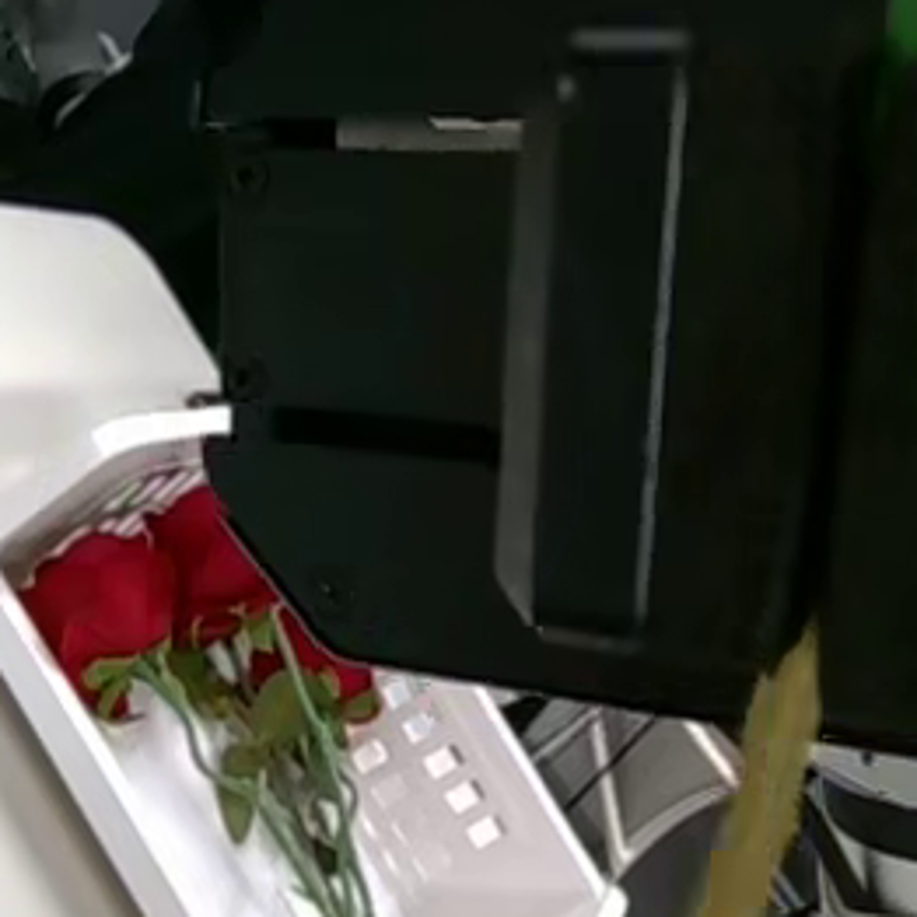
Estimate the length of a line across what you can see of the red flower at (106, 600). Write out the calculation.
True span ≈ 6.9 cm
Edge pixels: (51, 647), (160, 555)
Apparent span = √((160 − 51)² + (647 − 555)²) = 143 px
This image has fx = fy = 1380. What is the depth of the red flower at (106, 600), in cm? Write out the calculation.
Distance = focal length × true span / apparent span = 1380 × 6.9 / 143 = 66.6 cm
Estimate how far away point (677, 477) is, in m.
0.074
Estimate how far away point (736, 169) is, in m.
0.071
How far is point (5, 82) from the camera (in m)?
2.307
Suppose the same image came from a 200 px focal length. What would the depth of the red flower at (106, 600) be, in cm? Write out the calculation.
Distance = focal length × true span / apparent span = 200 × 6.9 / 143 = 9.7 cm
